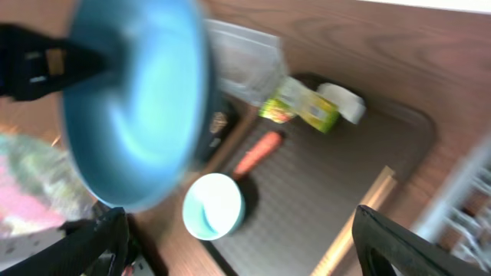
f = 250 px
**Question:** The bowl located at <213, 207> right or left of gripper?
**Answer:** left

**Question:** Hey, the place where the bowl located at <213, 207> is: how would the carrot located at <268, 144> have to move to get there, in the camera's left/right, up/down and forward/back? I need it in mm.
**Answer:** left: 109, down: 126 and forward: 13

